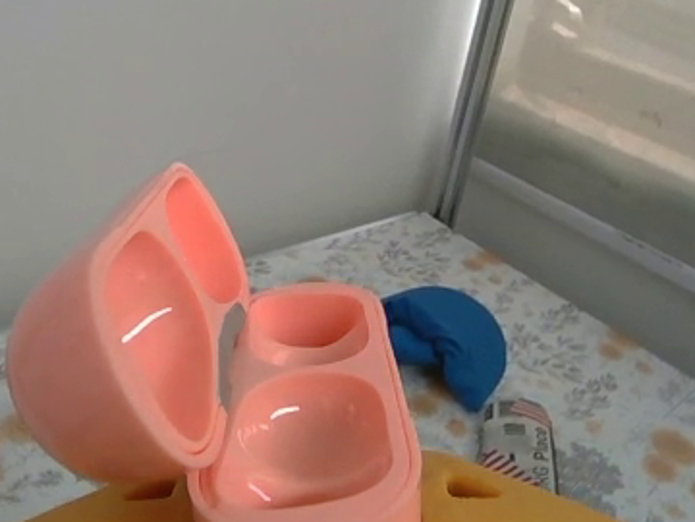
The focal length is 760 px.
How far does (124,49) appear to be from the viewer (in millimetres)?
696

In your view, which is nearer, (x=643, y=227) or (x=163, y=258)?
(x=163, y=258)

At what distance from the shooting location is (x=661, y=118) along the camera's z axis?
0.92 m

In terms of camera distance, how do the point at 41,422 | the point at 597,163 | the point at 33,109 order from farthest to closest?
the point at 597,163, the point at 33,109, the point at 41,422

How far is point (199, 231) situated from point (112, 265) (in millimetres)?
33

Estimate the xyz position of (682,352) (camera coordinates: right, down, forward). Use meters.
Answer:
(0.413, 0.112, 0.973)

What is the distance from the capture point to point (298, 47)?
83.8 cm

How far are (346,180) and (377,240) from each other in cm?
8.9

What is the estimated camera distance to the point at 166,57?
0.73 meters

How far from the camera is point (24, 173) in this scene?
0.69 metres

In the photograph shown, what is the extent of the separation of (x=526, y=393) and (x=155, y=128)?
46.0cm

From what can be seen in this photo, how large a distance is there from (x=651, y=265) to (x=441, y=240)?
0.862 ft

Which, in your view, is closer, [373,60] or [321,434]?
[321,434]

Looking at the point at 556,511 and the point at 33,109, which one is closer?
the point at 556,511

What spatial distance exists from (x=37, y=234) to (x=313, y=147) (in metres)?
0.35

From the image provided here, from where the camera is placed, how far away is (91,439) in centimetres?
6.5

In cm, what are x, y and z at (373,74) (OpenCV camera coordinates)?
(3.2, -23.3, 94.1)

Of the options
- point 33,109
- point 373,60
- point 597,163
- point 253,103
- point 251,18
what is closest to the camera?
point 33,109

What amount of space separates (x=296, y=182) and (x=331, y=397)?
0.87 m

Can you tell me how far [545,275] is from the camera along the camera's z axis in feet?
3.59

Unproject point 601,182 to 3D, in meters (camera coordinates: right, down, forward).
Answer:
(0.328, -0.103, 1.001)

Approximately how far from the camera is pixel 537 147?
3.450 feet

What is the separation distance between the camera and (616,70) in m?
0.94
